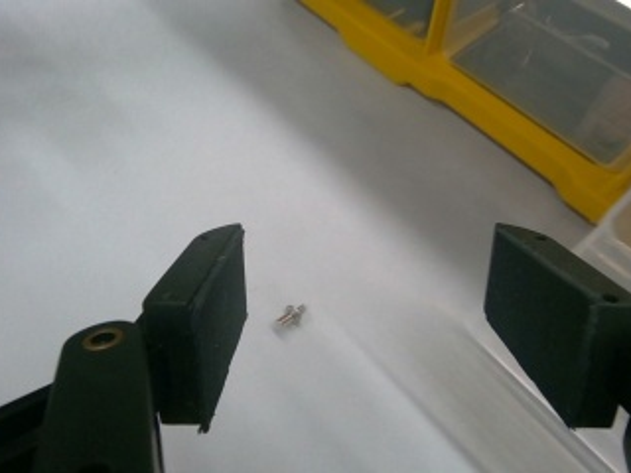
Query: Can you tell how far the surface at 486,406 is from the camera (mm)?
Result: In this image, the depth of the surface at 486,406 is roughly 177 mm.
Query: The screw at 290,316 and the surface at 434,64: which of them is farther from the lens?
Result: Of the screw at 290,316 and the surface at 434,64, the camera is farther from the surface at 434,64.
Query: Tell me which of the surface at 476,367 and the surface at 600,280 is more distant from the lens.
Result: Between the surface at 476,367 and the surface at 600,280, the more distant from the lens is the surface at 476,367.
Query: For this image, determine the depth of the surface at 324,26. Give it in mm.
Result: From where the picture was taken, the surface at 324,26 is about 294 mm away.
Query: From this vantage point, how far off is the surface at 140,286 (mm)?
Result: The depth at the surface at 140,286 is 207 mm.
